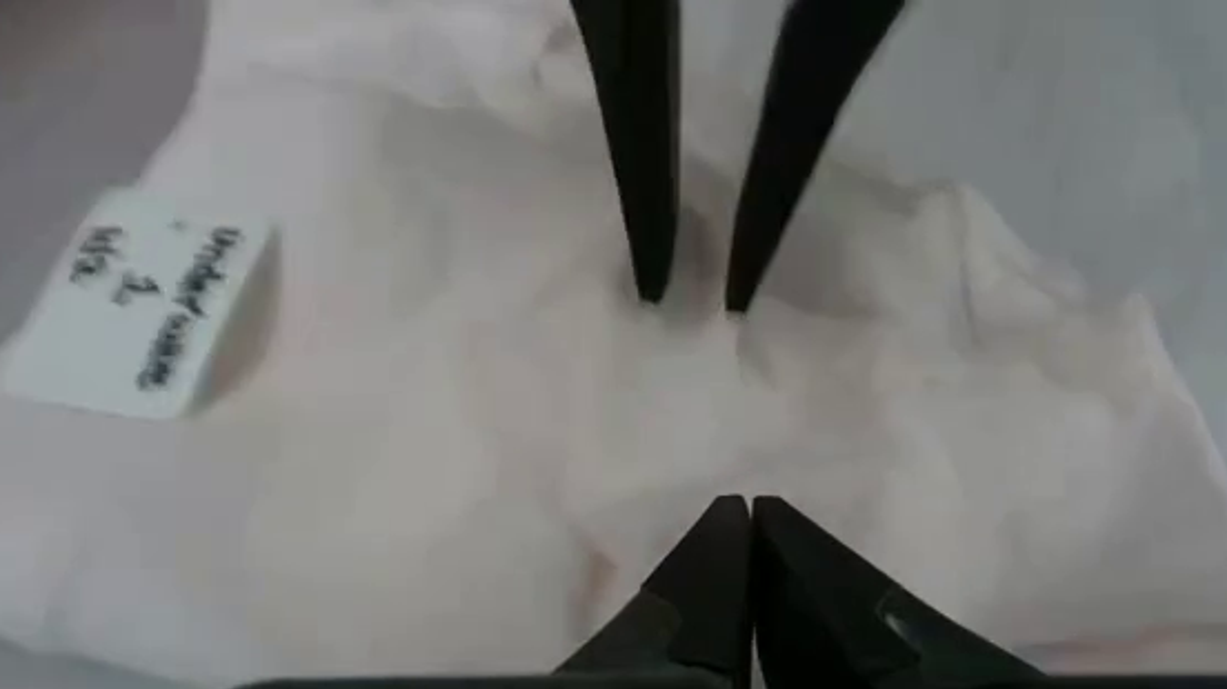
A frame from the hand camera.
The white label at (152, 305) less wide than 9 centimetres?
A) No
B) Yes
B
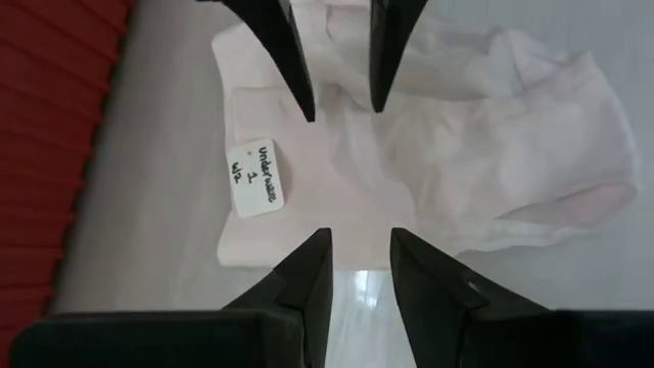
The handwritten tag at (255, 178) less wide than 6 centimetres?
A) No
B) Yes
B
